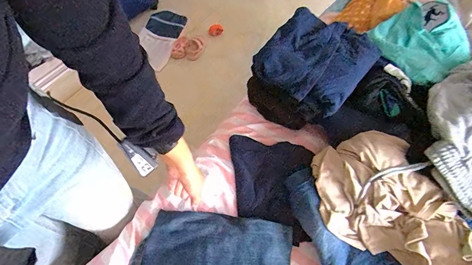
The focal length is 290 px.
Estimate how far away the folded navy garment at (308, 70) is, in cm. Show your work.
Edge pixels: (365, 34), (299, 111)
Actual size ≈ 22.7 cm
Size in pixels = sqrt((365 - 299)^2 + (111 - 34)^2) = 101 px
Depth = focal length * actual size / size in pixels = 290 * 22.7 / 101 = 65.2 cm
